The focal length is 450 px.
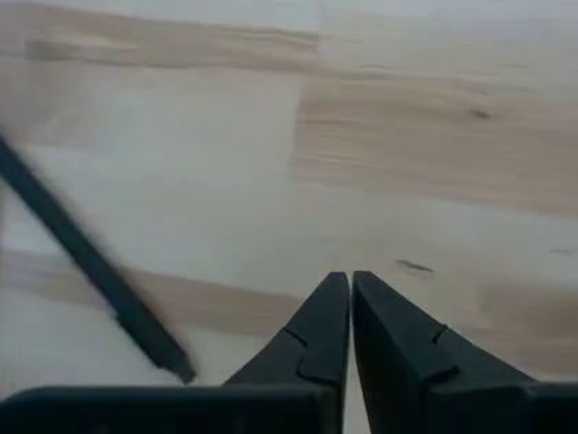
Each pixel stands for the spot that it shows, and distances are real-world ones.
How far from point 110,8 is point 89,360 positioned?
0.15m

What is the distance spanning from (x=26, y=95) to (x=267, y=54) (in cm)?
10.5

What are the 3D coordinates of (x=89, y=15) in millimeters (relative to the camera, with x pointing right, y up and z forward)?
(-82, 83, 190)

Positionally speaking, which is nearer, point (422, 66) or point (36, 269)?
point (422, 66)

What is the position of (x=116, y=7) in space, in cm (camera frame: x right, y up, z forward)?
(-7.1, 8.6, 18.7)

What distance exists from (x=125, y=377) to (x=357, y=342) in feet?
0.42

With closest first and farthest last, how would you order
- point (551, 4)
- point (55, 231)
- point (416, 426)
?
point (416, 426), point (551, 4), point (55, 231)

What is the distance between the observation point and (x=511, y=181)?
15.7 cm

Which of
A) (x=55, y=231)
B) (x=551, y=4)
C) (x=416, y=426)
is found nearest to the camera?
(x=416, y=426)

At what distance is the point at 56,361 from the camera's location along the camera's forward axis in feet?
0.63

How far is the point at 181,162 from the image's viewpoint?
18.2 centimetres

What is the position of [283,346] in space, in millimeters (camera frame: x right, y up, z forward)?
(-1, -20, 69)

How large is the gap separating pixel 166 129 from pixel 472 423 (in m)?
0.16

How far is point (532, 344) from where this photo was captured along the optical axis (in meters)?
0.16

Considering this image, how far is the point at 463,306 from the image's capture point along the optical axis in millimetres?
160

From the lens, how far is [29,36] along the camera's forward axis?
195 millimetres

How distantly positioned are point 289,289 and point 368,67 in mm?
89

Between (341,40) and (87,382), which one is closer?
(341,40)

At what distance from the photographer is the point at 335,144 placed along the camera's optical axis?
6.69 inches

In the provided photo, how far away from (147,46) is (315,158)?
0.08 m

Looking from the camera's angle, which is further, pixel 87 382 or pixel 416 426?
pixel 87 382

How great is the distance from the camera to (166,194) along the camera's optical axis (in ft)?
0.60

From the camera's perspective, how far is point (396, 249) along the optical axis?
0.17 metres
